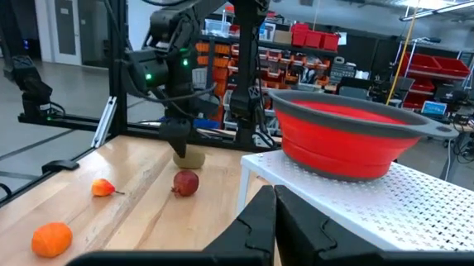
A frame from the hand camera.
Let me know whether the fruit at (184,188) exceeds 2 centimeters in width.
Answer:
yep
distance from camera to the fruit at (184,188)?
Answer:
0.484 meters
